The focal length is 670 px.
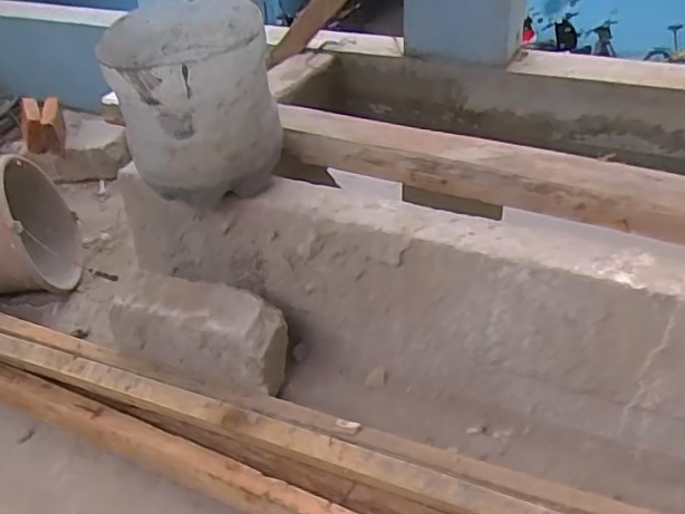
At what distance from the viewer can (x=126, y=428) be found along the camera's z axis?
1001 mm

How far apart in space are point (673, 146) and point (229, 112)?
0.97m

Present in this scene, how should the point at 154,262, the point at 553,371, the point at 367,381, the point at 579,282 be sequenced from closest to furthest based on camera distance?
the point at 579,282, the point at 553,371, the point at 367,381, the point at 154,262

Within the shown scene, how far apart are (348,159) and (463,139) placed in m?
0.19

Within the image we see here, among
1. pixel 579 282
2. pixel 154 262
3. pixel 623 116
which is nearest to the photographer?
pixel 579 282

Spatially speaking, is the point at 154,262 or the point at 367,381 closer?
the point at 367,381

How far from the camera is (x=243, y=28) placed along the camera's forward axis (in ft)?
3.51

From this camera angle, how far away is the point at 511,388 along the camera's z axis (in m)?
1.04

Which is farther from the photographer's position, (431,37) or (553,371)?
(431,37)

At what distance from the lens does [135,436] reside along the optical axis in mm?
990

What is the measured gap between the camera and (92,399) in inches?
41.04

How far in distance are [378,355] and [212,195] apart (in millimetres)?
392

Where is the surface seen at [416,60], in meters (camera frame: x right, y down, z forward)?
(0.176, -0.467, 1.590)

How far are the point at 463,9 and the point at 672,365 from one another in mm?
933

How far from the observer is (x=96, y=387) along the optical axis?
40.67 inches

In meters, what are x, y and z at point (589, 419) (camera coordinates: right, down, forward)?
(0.369, 0.243, 1.002)

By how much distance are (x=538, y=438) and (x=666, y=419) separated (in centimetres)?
18.3

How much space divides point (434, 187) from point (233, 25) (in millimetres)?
419

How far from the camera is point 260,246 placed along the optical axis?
1115mm

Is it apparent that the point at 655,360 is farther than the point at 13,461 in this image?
No

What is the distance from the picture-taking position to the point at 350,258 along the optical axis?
1.03 m

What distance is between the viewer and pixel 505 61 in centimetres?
150.1

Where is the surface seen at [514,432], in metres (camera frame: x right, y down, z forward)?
(0.268, 0.273, 1.042)
